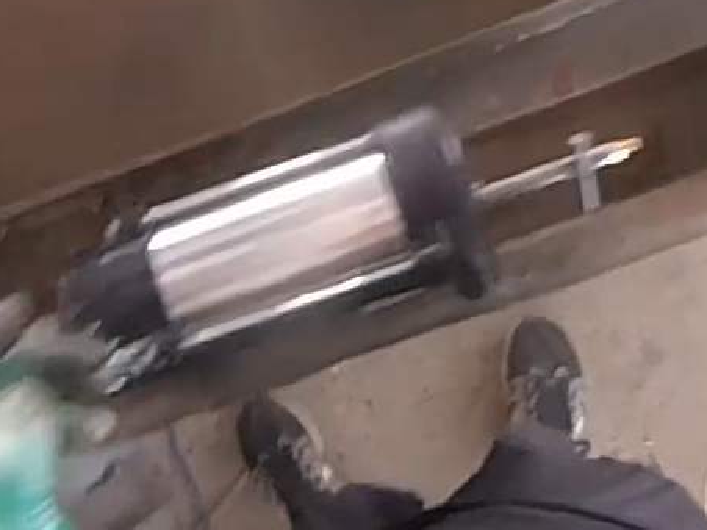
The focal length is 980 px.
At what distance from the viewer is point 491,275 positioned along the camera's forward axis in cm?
52.8

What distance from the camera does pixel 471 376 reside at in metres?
1.395

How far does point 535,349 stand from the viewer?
52.33 inches

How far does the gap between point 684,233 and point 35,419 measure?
40.2cm

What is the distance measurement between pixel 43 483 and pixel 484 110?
35.2 centimetres

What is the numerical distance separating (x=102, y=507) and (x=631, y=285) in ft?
2.602

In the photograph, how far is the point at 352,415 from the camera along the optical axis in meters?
1.432

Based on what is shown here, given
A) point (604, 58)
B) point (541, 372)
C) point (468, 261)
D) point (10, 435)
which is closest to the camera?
point (10, 435)

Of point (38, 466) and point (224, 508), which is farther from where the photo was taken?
point (224, 508)

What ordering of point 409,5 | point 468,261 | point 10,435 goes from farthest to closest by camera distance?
point 409,5 → point 468,261 → point 10,435

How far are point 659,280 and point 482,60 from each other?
2.795 ft

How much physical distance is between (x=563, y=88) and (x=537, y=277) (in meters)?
0.116

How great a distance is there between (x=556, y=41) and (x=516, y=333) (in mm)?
782

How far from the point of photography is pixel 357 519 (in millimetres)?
716

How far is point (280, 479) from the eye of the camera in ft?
4.414

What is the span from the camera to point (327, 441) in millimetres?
1433

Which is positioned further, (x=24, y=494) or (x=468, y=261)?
(x=468, y=261)

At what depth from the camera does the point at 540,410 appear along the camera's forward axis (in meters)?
1.298

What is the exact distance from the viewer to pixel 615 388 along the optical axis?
4.493ft

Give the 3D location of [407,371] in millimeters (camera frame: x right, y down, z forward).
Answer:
(78, 154, 1416)

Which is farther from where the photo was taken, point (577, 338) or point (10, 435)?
point (577, 338)

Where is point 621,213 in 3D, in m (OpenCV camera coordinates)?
(0.163, -0.031, 0.593)

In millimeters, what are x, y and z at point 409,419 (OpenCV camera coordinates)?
(81, 226, 1422)
